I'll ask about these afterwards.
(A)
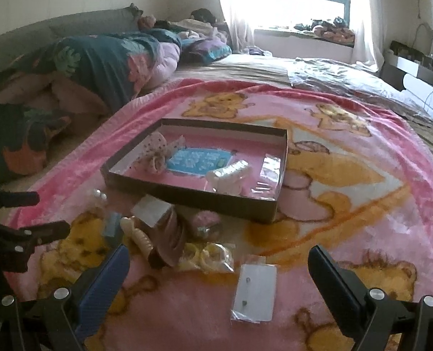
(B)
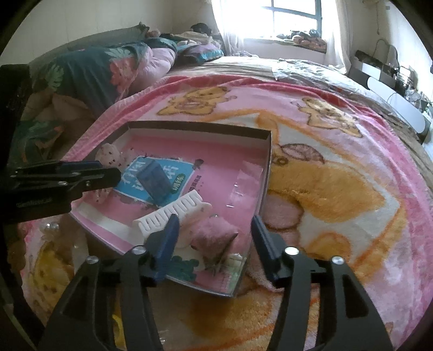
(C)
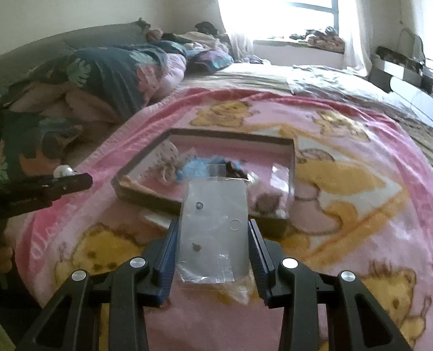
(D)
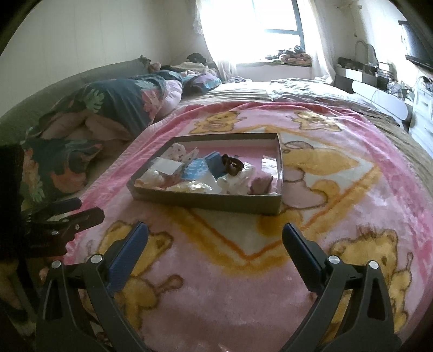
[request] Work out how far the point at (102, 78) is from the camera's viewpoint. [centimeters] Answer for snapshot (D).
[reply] 116.4 cm
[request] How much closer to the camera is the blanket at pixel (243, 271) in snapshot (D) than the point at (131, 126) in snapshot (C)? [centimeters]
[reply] 40.4 cm
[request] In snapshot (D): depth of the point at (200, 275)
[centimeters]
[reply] 18.1 cm
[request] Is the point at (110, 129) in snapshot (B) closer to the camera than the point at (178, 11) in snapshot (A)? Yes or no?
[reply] yes
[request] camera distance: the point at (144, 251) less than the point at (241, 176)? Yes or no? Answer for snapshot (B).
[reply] yes
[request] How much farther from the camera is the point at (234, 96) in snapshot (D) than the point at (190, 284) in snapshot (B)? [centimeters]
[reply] 92.4 cm
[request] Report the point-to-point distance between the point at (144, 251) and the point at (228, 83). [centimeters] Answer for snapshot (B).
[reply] 57.2 cm
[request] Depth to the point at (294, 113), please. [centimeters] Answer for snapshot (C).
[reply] 60.0 cm
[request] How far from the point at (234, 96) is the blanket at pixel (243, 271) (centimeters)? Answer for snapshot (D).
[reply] 108.4 cm
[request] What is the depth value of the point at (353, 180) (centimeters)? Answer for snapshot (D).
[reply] 25.7 cm
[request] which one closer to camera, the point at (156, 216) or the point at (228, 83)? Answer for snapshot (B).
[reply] the point at (156, 216)
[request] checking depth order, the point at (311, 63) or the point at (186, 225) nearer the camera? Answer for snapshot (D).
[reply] the point at (186, 225)
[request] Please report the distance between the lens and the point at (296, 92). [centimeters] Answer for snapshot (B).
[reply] 44.9 cm
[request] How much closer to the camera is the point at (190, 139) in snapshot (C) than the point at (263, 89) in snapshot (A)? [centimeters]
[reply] 27.1 cm
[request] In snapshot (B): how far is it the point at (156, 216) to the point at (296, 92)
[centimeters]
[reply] 54.9 cm
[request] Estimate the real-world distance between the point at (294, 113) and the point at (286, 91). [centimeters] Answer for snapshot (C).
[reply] 31.0 cm
